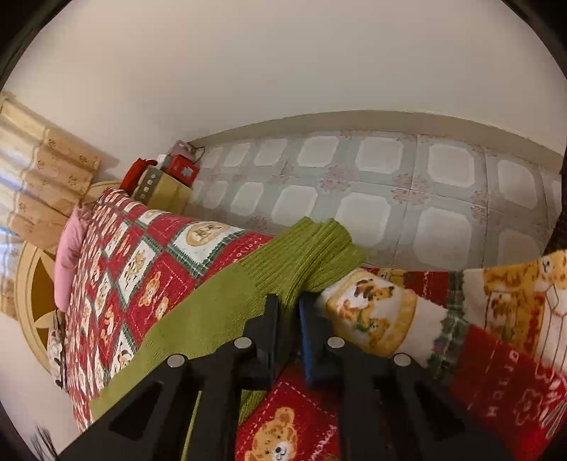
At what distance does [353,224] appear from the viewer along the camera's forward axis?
0.758 m

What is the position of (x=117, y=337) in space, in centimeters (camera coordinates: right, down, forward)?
(-21.9, 12.0, 20.4)

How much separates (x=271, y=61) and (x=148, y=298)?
913 mm

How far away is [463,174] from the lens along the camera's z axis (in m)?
0.574

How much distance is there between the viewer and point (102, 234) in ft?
1.555

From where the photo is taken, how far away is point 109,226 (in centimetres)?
46.3

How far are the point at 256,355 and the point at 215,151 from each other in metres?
1.647

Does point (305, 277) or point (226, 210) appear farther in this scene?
point (226, 210)

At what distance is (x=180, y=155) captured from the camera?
133.0cm

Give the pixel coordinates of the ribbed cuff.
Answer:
(312,244)

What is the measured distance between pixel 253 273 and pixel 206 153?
168.3 cm

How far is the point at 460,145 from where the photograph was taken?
597 mm

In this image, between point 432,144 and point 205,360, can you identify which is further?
point 432,144

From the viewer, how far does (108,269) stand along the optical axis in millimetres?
313

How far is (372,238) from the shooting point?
707 millimetres

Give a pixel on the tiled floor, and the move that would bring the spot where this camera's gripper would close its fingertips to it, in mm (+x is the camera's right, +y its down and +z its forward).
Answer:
(390, 184), offset (396, -265, 602)

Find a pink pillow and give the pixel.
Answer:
(69, 248)

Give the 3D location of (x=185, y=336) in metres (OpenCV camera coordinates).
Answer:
(-0.068, 0.062, 0.129)

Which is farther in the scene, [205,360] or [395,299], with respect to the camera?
[395,299]

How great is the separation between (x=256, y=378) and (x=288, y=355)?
0.042 meters
